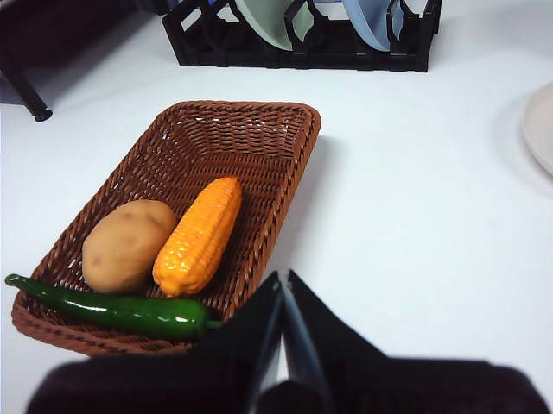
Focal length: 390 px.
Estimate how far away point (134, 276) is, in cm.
32.8
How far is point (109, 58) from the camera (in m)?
0.756
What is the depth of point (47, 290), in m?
0.312
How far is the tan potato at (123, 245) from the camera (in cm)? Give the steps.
Actual size ≈ 8.5 cm
Endpoints: (101, 292), (145, 200)
Size in the image = √((145 - 101)² + (292 - 200)²) = 102 px
Depth = focal length · actual size / size in the image = 390 · 8.5 / 102 = 32.5 cm
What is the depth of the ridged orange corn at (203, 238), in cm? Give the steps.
Actual size ≈ 4.4 cm
Endpoints: (179, 222), (223, 251)
Size in the image = √((223 - 179)² + (251 - 222)²) = 53 px
Depth = focal length · actual size / size in the image = 390 · 4.4 / 53 = 32.4 cm
